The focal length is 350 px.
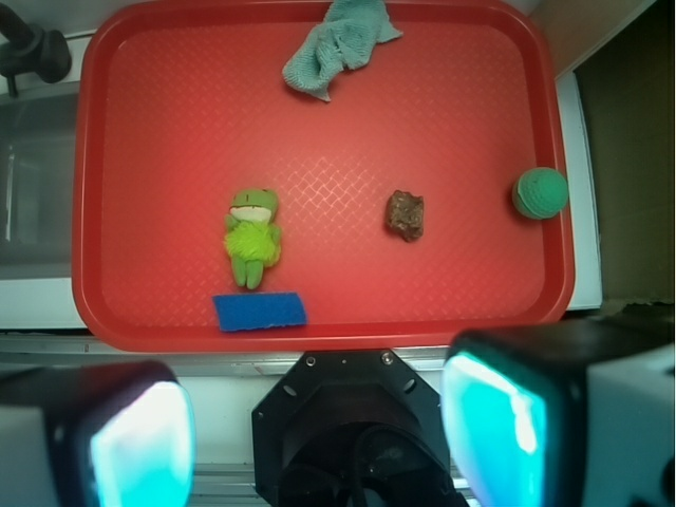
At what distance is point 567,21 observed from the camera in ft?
0.859

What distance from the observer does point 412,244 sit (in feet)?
0.954

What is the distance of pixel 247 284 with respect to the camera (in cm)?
27.3

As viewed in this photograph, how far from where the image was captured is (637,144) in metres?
0.257

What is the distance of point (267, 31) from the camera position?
0.298m

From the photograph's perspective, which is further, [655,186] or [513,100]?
[513,100]

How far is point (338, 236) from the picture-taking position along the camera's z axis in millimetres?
290

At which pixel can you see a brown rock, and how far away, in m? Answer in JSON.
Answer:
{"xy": [406, 213], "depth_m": 0.270}

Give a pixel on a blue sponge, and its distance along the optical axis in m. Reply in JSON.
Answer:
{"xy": [260, 312], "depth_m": 0.272}

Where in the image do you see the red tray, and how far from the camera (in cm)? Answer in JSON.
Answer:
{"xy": [158, 127], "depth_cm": 29.2}

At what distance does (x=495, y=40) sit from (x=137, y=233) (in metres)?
0.362

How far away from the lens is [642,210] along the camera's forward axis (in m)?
0.258

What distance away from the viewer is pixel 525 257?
29.2cm

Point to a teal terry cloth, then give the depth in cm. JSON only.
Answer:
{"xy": [338, 44], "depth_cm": 28.9}

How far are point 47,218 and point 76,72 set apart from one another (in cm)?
13.6

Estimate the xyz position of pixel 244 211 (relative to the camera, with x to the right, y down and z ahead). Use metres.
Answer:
(-0.060, -0.036, 0.272)

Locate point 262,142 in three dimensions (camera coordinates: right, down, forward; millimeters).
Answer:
(-49, -98, 293)

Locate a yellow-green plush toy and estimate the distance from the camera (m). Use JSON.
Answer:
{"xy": [254, 235], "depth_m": 0.268}

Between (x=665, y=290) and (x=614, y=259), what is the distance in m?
0.054

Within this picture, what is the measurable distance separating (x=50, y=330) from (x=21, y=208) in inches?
4.37

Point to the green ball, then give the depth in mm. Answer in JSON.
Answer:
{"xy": [540, 193], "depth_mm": 262}

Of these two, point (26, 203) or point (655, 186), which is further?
point (26, 203)
